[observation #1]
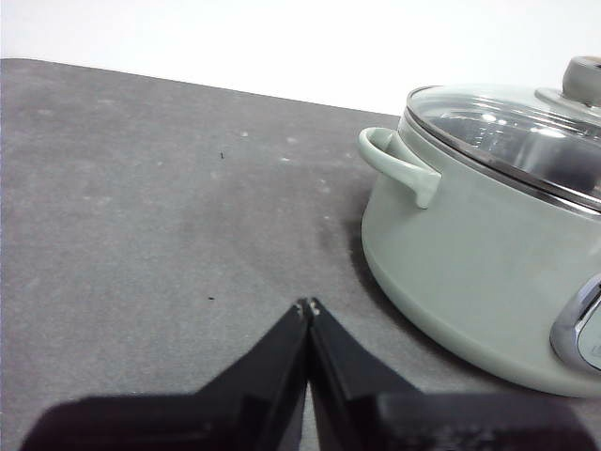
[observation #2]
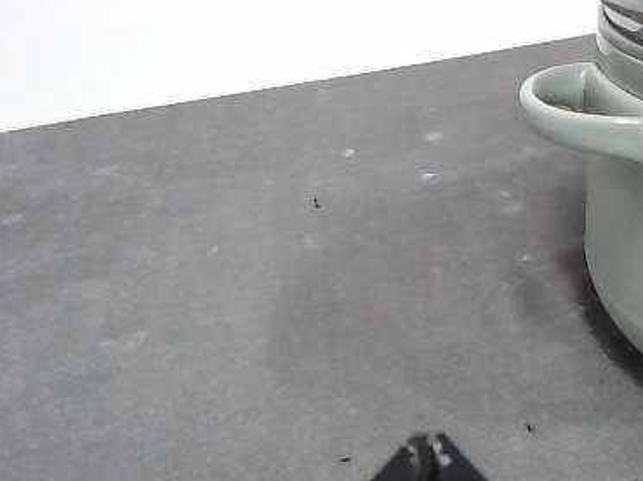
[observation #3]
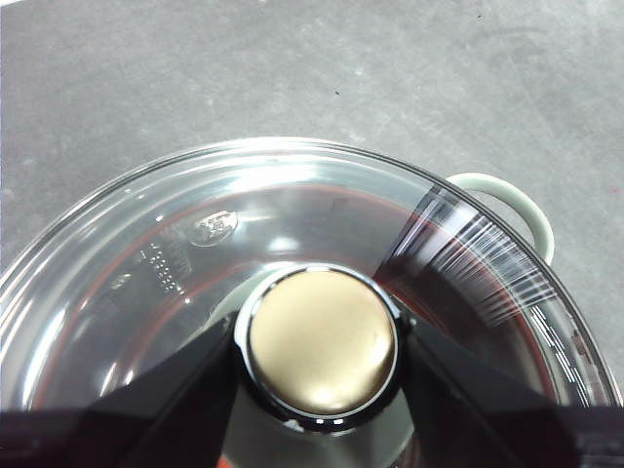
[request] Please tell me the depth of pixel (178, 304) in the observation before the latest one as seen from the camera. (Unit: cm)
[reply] 44.0 cm
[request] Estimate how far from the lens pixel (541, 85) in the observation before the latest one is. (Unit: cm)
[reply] 28.3 cm
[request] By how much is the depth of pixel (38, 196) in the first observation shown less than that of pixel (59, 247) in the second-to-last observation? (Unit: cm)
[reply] 17.2 cm
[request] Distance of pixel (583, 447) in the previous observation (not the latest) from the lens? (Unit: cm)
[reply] 28.3 cm
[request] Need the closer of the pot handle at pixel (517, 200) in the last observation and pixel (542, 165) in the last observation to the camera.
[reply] The pot handle at pixel (517, 200) in the last observation
